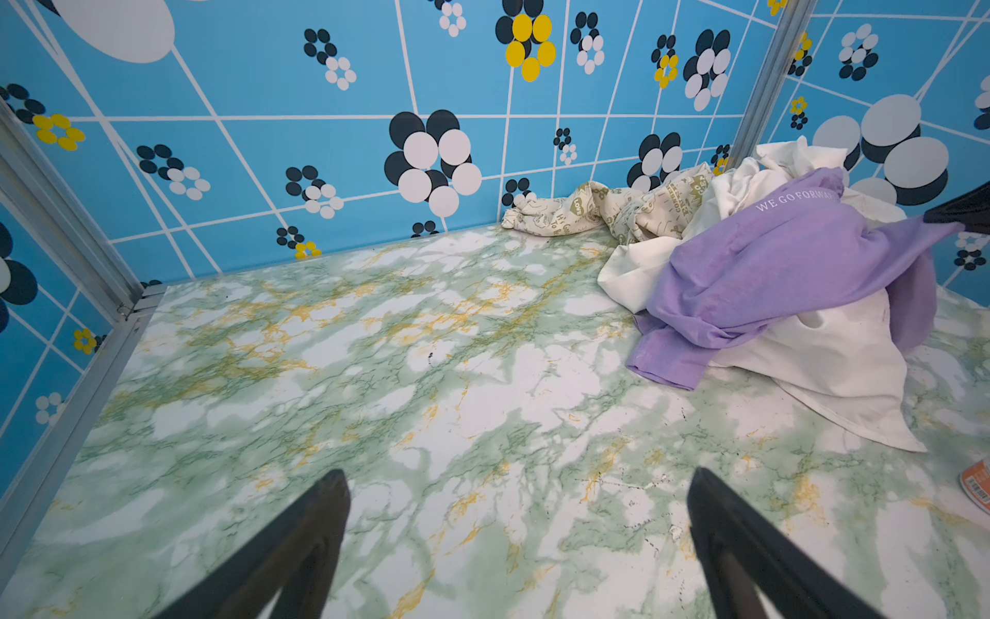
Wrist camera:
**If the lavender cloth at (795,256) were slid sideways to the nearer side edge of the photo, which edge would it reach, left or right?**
right

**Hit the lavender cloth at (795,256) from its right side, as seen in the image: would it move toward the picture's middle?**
yes

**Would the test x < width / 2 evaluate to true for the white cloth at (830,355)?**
no

